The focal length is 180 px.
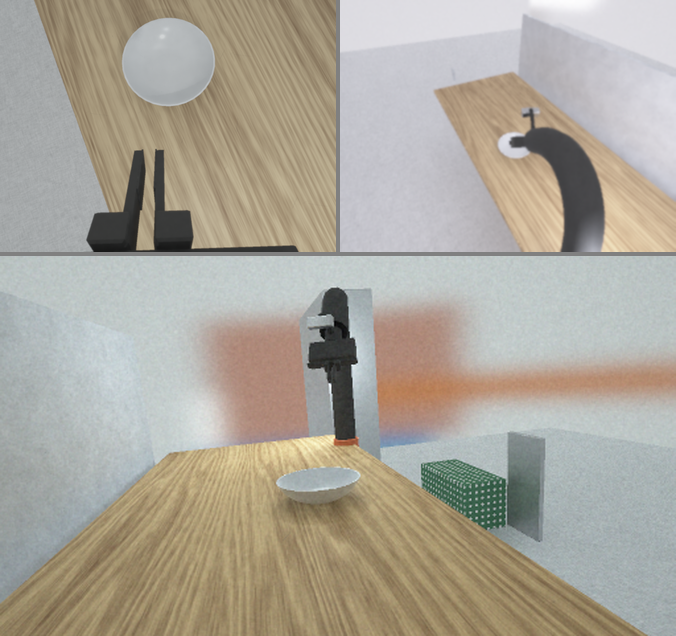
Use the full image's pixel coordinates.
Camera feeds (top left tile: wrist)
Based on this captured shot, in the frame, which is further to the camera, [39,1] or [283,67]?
[39,1]

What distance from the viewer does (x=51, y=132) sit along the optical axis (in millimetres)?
1261

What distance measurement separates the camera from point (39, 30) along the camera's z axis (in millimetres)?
1358

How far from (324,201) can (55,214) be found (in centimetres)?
144.0

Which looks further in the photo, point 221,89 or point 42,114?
point 42,114

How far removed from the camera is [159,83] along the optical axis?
14.21 inches

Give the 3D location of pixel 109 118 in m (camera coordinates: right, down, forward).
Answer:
(-0.120, -0.017, 0.358)

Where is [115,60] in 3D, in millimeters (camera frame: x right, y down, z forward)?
(-112, -138, 373)

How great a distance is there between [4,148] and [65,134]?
441mm

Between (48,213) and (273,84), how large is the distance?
4.900ft

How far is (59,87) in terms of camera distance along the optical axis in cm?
130.1

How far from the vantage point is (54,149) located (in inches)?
49.05

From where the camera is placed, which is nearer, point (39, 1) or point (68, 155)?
point (39, 1)

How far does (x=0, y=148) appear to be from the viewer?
1254mm

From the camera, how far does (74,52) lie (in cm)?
37.6

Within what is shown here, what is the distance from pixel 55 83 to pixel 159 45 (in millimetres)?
1253

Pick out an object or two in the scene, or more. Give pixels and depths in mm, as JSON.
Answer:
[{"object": "bowl", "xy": [168, 61], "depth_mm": 366}]

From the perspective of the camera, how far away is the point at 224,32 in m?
0.38
